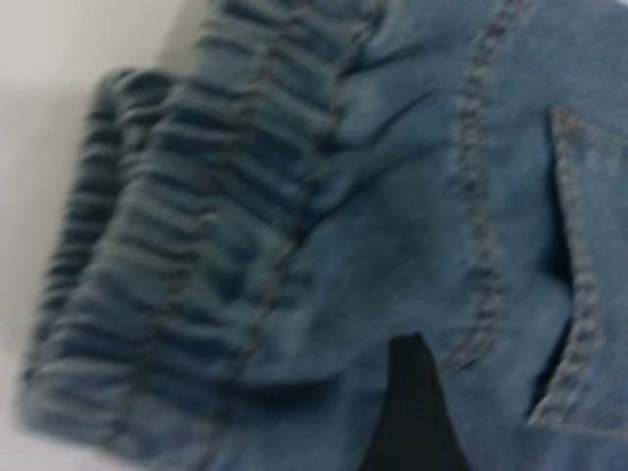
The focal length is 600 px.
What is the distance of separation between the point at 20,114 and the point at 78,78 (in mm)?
16

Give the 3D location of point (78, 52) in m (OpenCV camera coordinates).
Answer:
(-0.059, -0.047, 0.148)

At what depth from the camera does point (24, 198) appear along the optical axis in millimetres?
142

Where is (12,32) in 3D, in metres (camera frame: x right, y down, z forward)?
(-0.073, -0.050, 0.143)

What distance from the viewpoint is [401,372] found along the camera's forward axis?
4.27 inches

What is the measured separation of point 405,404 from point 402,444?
0.036 ft

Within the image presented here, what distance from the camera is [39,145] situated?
144 millimetres

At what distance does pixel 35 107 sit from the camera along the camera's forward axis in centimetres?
14.4

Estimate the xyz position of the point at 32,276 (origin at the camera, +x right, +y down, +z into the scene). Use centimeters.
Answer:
(-6.7, 0.8, 14.2)

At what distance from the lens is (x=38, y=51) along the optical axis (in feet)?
0.476

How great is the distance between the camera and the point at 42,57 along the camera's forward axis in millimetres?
145

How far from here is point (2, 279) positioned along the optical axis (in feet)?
0.457

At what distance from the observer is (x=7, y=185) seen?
5.54 inches

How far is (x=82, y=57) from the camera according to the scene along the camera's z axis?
0.488 ft
